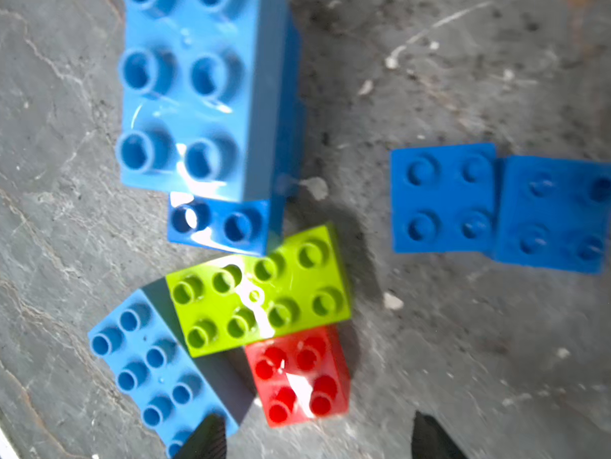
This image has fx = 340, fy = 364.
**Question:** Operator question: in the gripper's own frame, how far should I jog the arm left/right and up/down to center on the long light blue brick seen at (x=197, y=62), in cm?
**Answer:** The gripper should go 2.8 cm left and 8.6 cm up.

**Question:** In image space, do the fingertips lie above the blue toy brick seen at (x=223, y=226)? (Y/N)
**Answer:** N.

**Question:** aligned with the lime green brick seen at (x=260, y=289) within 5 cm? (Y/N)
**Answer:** Y

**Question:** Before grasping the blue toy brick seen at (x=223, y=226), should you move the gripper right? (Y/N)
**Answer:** N

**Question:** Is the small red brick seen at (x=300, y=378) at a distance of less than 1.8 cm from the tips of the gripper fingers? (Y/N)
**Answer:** N

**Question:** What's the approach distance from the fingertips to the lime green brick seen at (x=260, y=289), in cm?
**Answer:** Roughly 3.7 cm.

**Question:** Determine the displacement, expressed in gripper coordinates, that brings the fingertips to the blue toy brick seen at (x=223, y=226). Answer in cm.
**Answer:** Measured from the fingertips in the end effector's frame, the blue toy brick seen at (x=223, y=226) lies 2.9 cm left, 4.8 cm up and 2.4 cm forward.

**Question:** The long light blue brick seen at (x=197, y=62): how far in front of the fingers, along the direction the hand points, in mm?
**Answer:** Looks like 17 mm.

